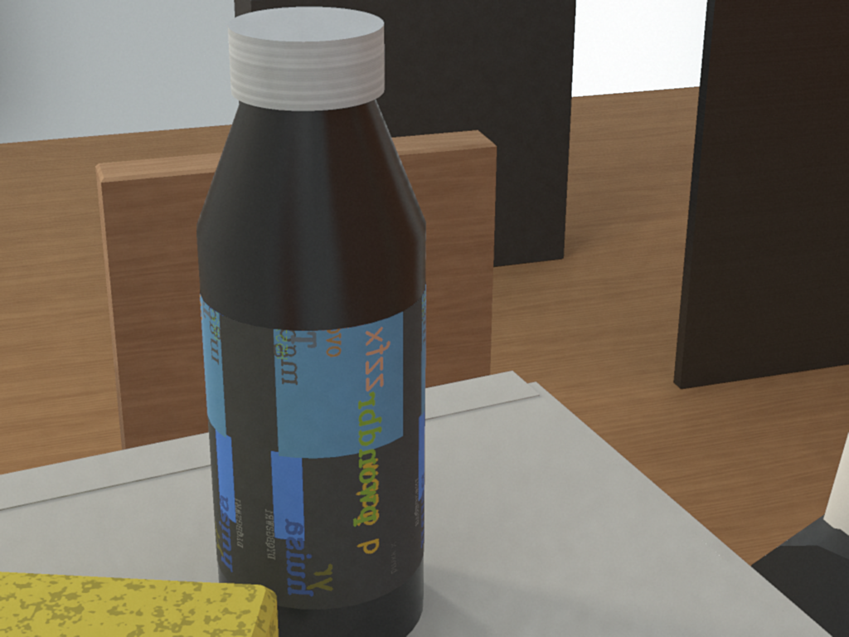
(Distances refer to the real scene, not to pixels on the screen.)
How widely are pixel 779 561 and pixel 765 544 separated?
2011mm

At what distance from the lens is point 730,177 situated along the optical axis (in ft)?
9.53

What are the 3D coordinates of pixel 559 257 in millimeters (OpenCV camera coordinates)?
(358, -162, 3764)

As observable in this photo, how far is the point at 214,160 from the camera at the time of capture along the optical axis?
1.65 m

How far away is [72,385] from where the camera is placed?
121.54 inches

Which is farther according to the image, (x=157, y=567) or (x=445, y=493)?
(x=445, y=493)

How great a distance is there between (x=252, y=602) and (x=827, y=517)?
400 mm

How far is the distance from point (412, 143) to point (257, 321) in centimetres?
146.1

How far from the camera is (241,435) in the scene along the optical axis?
28.9 cm

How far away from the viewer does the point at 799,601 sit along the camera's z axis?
23.57 inches

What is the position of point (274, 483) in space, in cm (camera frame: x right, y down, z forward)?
(-3.1, 3.4, 28.9)

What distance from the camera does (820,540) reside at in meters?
0.59

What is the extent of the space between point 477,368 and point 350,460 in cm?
155.7

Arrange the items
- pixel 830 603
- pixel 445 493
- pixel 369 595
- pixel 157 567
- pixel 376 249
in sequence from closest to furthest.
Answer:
1. pixel 376 249
2. pixel 369 595
3. pixel 157 567
4. pixel 445 493
5. pixel 830 603

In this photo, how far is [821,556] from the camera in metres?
0.58

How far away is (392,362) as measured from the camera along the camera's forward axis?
0.28 meters

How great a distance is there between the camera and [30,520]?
35.9 cm

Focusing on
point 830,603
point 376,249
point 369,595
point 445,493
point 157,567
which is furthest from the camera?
point 830,603

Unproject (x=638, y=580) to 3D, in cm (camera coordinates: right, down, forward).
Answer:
(5.1, 6.2, 33.7)

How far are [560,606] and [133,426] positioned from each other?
1.45 meters

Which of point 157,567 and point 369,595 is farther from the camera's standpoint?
point 157,567

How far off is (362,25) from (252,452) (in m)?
0.09
